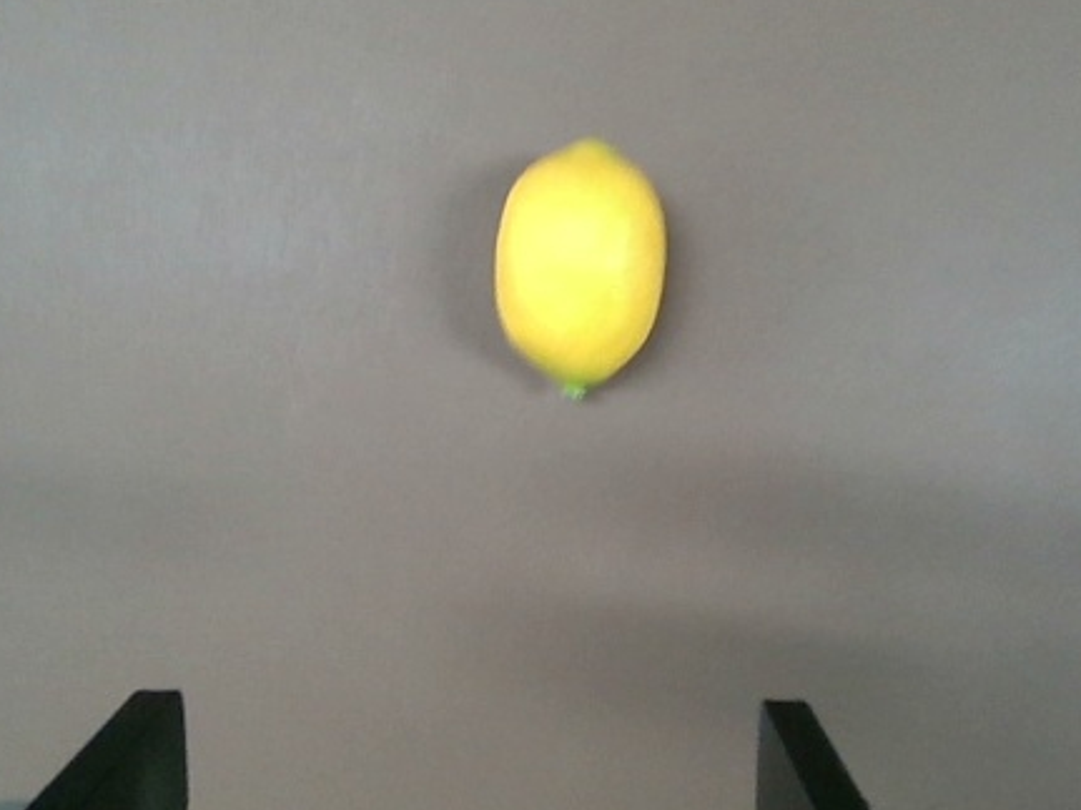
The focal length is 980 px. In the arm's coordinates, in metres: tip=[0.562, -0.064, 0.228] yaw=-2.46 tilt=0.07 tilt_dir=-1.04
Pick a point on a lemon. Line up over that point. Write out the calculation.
Lemon: at (580, 257)
Where the gripper would land: (505, 520)
Offset right in the picture: about 0.029 m
Offset up in the picture: about 0.100 m
Picture right, in the arm's axes = (cos(yaw), sin(yaw)) = (cos(-2.46), sin(-2.46)) = (-0.777, -0.630)
Picture up, in the arm's axes = (-sin(yaw), cos(yaw)) = (0.630, -0.777)
Move = offset right * picture right + offset up * picture up = 0.029 * (-0.777, -0.630) + 0.100 * (0.630, -0.777) = (0.040, -0.096) m
New position = tip + move = (0.562, -0.064) + (0.040, -0.096) = (0.602, -0.160) m
Distance to move = sqrt(0.040^2 + (-0.096)^2) = 0.104 m
Lined up before moving (within 0.02 m)? 0.104 >= 0.02, so no
